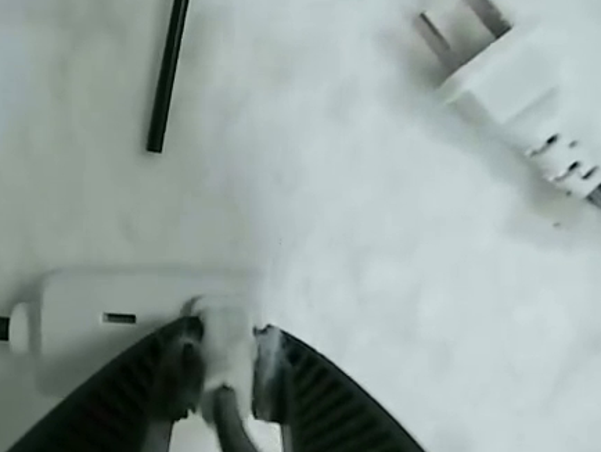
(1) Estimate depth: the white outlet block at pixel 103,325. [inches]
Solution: 5.5 in
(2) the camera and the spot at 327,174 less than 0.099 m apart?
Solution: No
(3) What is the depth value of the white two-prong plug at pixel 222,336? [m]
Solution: 0.123 m
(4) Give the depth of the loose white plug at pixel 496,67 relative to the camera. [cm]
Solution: 13.6 cm
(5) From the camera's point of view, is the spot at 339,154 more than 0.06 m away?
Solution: Yes
